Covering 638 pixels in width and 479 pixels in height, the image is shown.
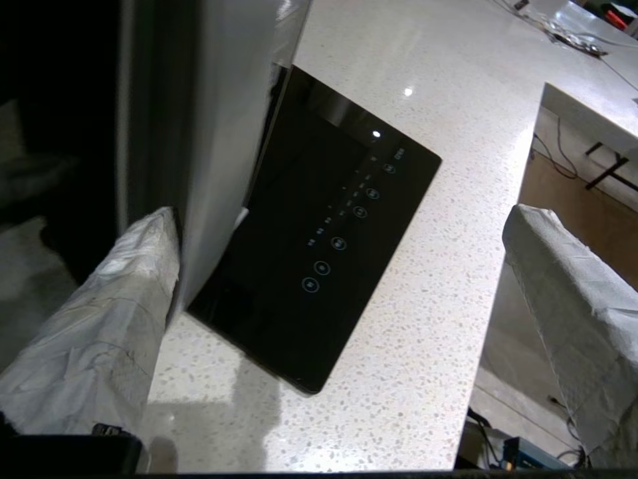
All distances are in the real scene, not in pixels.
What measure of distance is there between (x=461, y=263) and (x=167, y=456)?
27.8cm

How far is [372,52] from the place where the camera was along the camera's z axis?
1.864 ft

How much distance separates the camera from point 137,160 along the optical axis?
12.8 cm

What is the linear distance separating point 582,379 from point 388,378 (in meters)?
0.222

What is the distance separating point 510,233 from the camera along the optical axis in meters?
0.119

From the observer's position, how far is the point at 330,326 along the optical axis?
0.300 metres

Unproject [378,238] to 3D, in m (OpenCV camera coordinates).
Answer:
(0.049, -0.001, 0.364)

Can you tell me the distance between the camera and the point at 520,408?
1.320 meters

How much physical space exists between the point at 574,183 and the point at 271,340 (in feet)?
7.160

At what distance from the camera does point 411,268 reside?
0.361m

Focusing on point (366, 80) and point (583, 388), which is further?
point (366, 80)

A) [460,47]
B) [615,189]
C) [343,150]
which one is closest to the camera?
[343,150]

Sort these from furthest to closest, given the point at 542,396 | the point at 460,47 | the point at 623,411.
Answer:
the point at 542,396 → the point at 460,47 → the point at 623,411

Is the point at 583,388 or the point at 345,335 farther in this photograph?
the point at 345,335

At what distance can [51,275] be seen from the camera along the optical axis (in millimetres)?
258

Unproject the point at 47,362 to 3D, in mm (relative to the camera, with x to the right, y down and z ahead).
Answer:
(-46, 21, 72)

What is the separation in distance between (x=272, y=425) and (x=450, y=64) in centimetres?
56.7

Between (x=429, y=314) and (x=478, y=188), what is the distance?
18.4cm

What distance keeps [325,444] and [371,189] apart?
22.1cm

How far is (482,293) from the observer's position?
374 millimetres

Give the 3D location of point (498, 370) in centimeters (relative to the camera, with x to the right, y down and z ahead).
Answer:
(56.3, 41.3, 137.3)

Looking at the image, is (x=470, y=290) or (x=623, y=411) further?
(x=470, y=290)

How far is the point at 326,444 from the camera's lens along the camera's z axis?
25.7 cm
